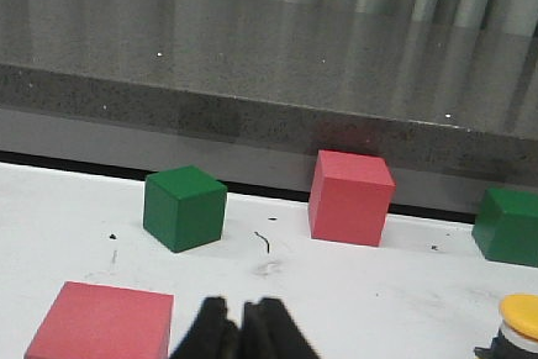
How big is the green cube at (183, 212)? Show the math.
True size: about 6.9 cm
Opposite edges: (182, 250), (186, 167)
Size in the image = sqrt((186 - 182)^2 + (250 - 167)^2) = 83 px
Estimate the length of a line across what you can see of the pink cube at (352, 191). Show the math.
True size: about 8.1 cm
Opposite edges: (345, 242), (358, 154)
Size in the image = sqrt((358 - 345)^2 + (242 - 154)^2) = 89 px
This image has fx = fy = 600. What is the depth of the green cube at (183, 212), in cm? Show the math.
Distance from the camera = focal length * true size / size in the image = 600 * 6.9 / 83 = 49.9 cm
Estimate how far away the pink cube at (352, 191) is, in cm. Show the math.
Distance from the camera = focal length * true size / size in the image = 600 * 8.1 / 89 = 54.6 cm
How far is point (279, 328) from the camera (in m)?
0.106
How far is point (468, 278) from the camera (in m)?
0.500
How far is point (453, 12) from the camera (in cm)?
113.2
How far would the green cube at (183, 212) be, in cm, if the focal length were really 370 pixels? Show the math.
Distance from the camera = focal length * true size / size in the image = 370 * 6.9 / 83 = 30.8 cm
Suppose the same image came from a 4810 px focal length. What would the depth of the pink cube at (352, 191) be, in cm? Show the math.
Distance from the camera = focal length * true size / size in the image = 4810 * 8.1 / 89 = 437.8 cm
